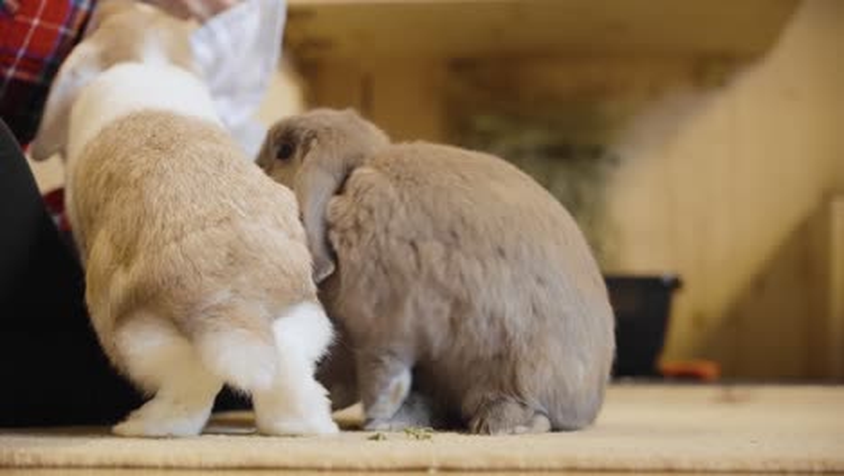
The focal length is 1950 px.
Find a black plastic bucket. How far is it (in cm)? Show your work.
Position in the image: (641, 321)
Opposite edges: (633, 375), (646, 276)
Span in pixels = √((646 − 633)² + (375 − 276)²) = 100 px
True span ≈ 14.0 cm
Distance = focal length × true span / span in pixels = 1950 × 14.0 / 100 = 273.0 cm
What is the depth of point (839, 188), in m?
3.107
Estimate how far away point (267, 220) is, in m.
1.436
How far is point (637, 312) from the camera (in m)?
2.728
